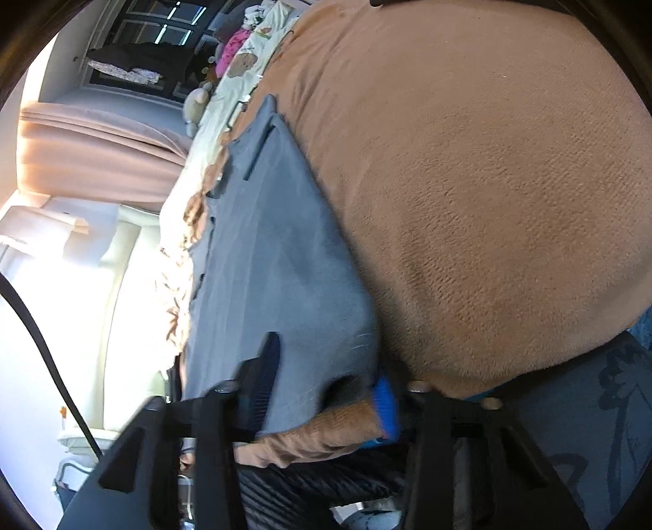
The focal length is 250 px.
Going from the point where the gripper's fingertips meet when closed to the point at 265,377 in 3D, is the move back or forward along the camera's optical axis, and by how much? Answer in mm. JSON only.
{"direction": "back", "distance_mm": 40}

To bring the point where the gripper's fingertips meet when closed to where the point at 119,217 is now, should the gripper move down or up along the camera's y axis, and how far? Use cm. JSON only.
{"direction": "up", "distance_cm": 51.4}

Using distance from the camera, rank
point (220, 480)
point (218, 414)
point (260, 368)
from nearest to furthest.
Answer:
point (220, 480)
point (218, 414)
point (260, 368)

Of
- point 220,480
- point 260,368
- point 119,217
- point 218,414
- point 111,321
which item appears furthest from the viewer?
point 119,217

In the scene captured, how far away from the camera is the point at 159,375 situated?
1.12 metres

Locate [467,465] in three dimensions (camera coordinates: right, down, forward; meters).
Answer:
(0.044, 0.057, 0.055)

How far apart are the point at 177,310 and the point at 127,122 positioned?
1.30 m

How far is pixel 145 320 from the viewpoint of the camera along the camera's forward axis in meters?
1.30

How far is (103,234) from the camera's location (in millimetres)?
1435

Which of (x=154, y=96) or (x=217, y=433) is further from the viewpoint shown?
(x=154, y=96)

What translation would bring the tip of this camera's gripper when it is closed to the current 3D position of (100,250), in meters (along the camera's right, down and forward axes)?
(-1.602, -0.222, 1.227)

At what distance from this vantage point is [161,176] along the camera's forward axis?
5.172 ft

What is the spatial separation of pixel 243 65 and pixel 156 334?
166.7 cm

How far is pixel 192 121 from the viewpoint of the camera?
141.8cm

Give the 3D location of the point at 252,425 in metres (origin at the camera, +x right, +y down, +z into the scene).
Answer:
(-0.021, 0.044, 0.067)

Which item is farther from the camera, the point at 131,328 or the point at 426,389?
the point at 131,328

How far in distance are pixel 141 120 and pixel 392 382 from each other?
79.14 inches

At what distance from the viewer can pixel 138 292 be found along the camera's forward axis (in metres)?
1.39

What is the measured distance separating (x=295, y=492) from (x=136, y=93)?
272.4cm

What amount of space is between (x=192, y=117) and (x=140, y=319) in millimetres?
1373

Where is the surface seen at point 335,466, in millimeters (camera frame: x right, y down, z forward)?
(25, 403, 452)

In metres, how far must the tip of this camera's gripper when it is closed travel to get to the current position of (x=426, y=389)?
0.06

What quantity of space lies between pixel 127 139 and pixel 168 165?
1.314 feet

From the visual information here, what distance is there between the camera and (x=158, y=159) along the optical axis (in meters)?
1.45

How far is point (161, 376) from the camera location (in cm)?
112.4

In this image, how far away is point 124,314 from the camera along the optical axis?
1.24 metres
